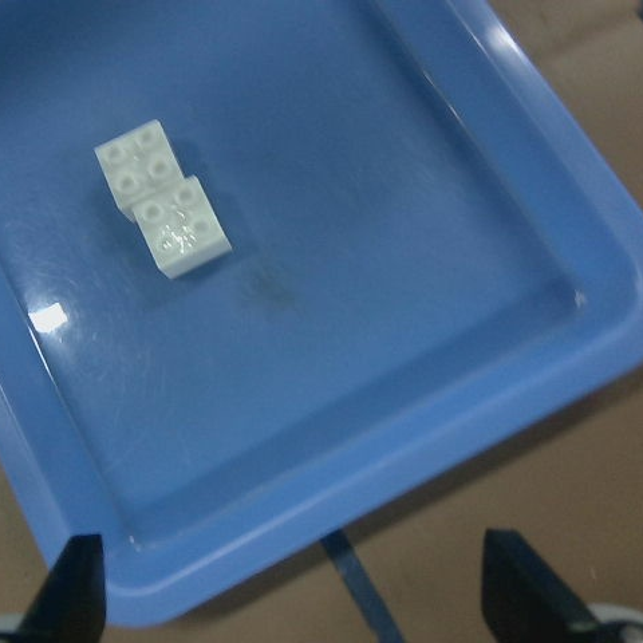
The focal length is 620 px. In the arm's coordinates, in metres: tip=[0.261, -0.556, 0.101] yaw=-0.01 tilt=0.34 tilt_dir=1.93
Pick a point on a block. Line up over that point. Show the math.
Block: at (180, 227)
Where the gripper would land: (303, 523)
Gap right in the picture ≈ -0.048 m
Gap up in the picture ≈ 0.122 m
Picture right, in the arm's axes = (cos(yaw), sin(yaw)) = (cos(-0.01), sin(-0.01)) = (1.000, -0.010)
Picture up, in the arm's axes = (-sin(yaw), cos(yaw)) = (0.010, 1.000)
Move = gap right · picture right + gap up · picture up = -0.048 · (1.000, -0.010) + 0.122 · (0.010, 1.000) = (-0.047, 0.122) m
New position = tip + move = (0.261, -0.556) + (-0.047, 0.122) = (0.214, -0.434) m
Distance to move = √((-0.047)² + 0.122²) = 0.131 m
Lined up before the move (within 0.02 m)? 0.131 ≥ 0.02, so no
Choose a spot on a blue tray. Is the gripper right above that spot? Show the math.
Blue tray: at (445, 268)
Where the gripper would land: (303, 523)
Gap right in the picture ≈ 0.064 m
Gap up in the picture ≈ 0.103 m
Picture right, in the arm's axes = (cos(yaw), sin(yaw)) = (cos(-0.01), sin(-0.01)) = (1.000, -0.010)
Picture up, in the arm's axes = (-sin(yaw), cos(yaw)) = (0.010, 1.000)
Move = gap right · picture right + gap up · picture up = 0.064 · (1.000, -0.010) + 0.103 · (0.010, 1.000) = (0.065, 0.102) m
New position = tip + move = (0.261, -0.556) + (0.065, 0.102) = (0.326, -0.454) m
Distance to move = √(0.065² + 0.102²) = 0.121 m
Lined up (within 0.02 m)? 0.121 ≥ 0.02, so no
